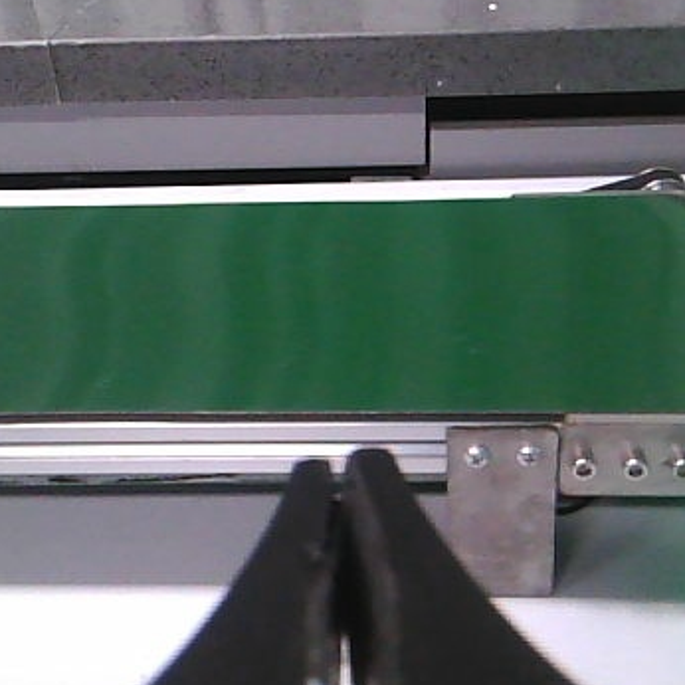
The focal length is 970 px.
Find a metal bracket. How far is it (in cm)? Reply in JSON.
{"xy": [501, 468], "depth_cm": 29.7}
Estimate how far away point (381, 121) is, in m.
0.60
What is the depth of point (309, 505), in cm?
9.8
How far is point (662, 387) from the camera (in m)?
0.30
